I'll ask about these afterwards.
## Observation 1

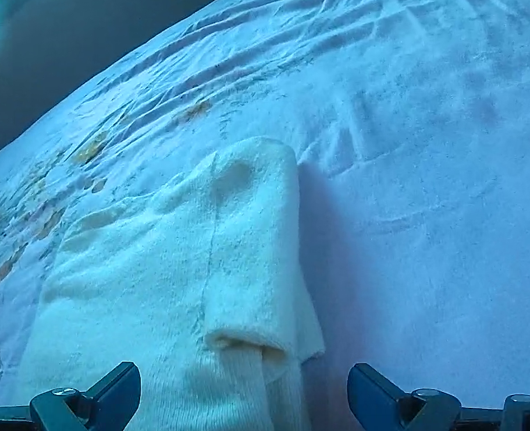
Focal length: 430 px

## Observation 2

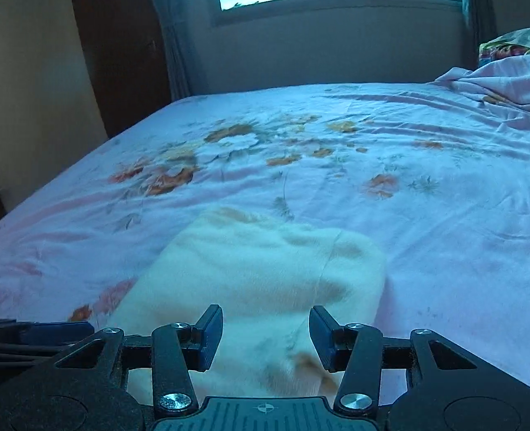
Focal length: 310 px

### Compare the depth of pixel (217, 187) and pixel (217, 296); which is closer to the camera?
Pixel (217, 296) is closer to the camera.

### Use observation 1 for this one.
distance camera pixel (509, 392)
12.8 centimetres from the camera.

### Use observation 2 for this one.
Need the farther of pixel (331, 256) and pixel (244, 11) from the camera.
That's pixel (244, 11).

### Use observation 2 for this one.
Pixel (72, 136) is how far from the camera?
Around 221.5 centimetres.

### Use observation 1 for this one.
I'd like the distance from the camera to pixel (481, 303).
The camera is 15.9 centimetres from pixel (481, 303).

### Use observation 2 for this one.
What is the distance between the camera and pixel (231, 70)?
Around 189.0 centimetres.

